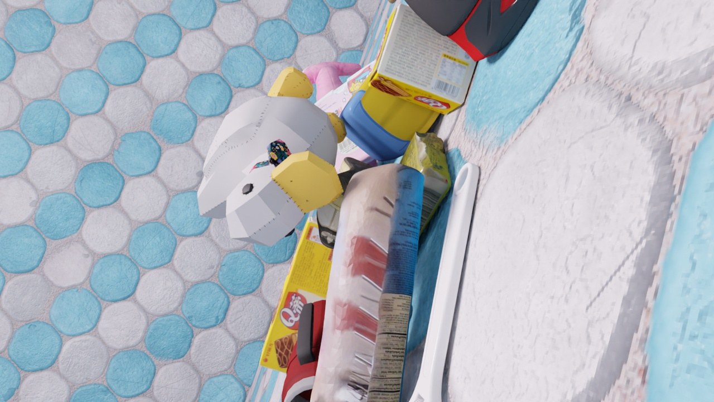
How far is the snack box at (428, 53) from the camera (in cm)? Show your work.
Edge pixels: (382, 41), (473, 75)
Real size ≈ 11.1 cm
Size in the image = √((473 - 382)² + (75 - 41)²) = 97 px
Focal length ≈ 510 px
Depth = focal length · real size / size in the image = 510 · 11.1 / 97 = 58.4 cm
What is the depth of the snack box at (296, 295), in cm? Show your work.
Edge pixels: (316, 223), (267, 367)
Real size ≈ 23.2 cm
Size in the image = √((316 - 267)² + (367 - 223)²) = 152 px
Depth = focal length · real size / size in the image = 510 · 23.2 / 152 = 77.8 cm
